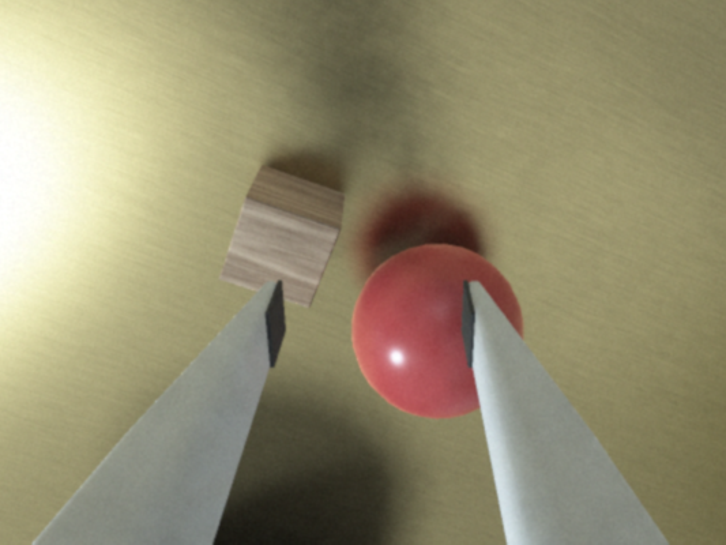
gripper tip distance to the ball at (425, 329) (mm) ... 18
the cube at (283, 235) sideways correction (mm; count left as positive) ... 28
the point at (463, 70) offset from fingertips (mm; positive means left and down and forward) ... -28, -57, 53
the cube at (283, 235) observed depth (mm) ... 185
